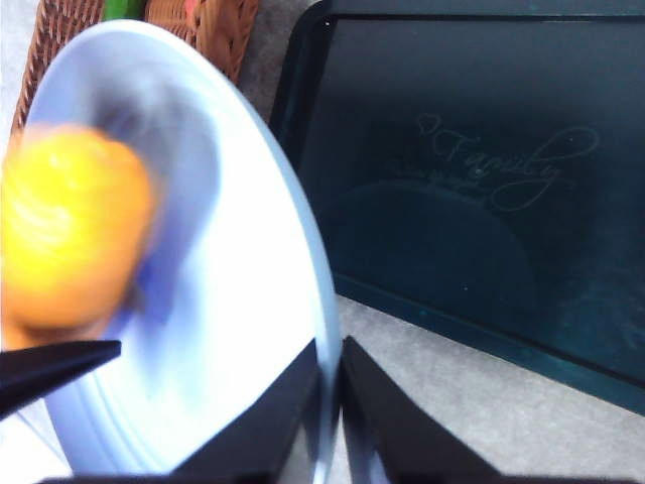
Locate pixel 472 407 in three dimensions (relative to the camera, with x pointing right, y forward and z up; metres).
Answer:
(0.066, 0.214, -0.079)

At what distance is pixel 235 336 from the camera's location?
0.169 meters

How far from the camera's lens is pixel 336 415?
107mm

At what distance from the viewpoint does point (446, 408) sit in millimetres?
220

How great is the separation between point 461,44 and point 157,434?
0.752 ft

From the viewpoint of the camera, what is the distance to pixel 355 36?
263 millimetres

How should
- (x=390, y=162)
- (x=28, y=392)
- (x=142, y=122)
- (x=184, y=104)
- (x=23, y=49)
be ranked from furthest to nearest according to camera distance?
(x=23, y=49)
(x=390, y=162)
(x=142, y=122)
(x=184, y=104)
(x=28, y=392)

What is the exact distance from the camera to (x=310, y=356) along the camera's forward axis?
10.6 cm

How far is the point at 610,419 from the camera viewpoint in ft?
0.604

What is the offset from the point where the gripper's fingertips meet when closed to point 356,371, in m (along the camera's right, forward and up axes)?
(0.005, -0.025, 0.001)

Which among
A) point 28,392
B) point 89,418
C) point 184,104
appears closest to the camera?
point 28,392

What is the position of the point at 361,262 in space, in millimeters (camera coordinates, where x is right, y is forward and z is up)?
(17, 248, -12)

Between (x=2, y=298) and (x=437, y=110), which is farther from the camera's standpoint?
(x=437, y=110)

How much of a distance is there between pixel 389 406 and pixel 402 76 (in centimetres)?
20.2

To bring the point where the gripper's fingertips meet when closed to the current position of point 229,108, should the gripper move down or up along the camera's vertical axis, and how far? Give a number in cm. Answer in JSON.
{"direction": "up", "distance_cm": 6.6}

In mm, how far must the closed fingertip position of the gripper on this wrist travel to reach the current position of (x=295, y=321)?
27

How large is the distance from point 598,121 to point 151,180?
18.9cm

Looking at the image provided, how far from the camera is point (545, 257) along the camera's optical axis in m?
0.200

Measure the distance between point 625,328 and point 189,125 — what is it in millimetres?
187

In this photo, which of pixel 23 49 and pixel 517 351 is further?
pixel 23 49

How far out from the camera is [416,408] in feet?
0.272

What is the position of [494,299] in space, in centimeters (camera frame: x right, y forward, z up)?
(7.5, 21.0, -2.7)

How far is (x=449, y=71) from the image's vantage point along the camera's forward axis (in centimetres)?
23.0

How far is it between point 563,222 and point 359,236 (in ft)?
0.330

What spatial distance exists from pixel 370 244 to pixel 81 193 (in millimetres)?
139

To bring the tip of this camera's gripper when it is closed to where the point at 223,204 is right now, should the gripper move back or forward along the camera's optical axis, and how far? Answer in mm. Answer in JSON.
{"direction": "forward", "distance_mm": 43}

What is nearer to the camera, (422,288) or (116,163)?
(116,163)
